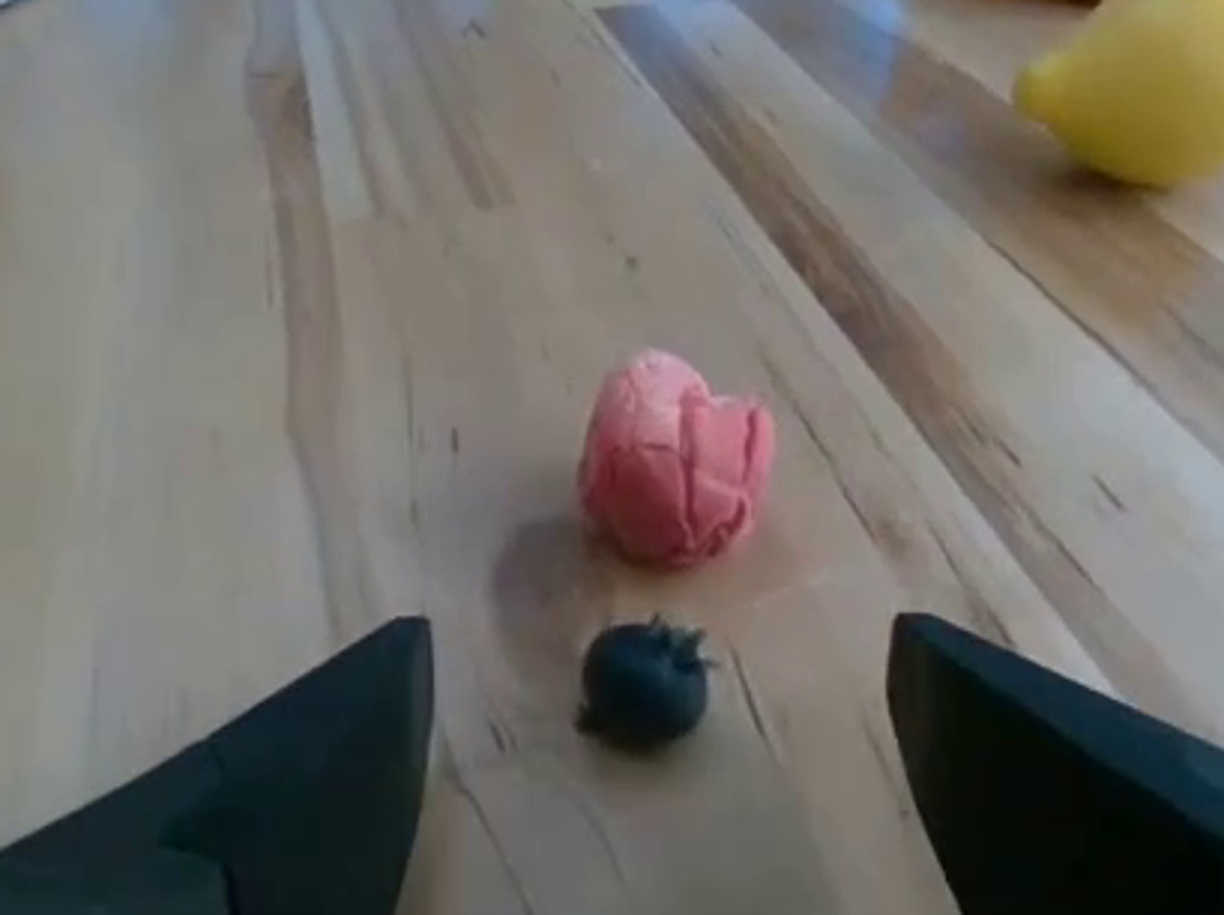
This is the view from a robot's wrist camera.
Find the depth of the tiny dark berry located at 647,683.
Around 11.6 cm

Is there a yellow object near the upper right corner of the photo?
Yes, there is.

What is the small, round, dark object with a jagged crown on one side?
It appears to be a blueberry.

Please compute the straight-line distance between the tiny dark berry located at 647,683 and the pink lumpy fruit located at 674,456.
Around 3.0 cm

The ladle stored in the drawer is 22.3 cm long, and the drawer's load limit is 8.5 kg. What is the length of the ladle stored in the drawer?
The ladle is 22.3 cm long.

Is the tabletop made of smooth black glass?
No, the tabletop has a light brown wood-grain surface.

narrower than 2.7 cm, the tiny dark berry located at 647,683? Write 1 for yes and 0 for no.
1

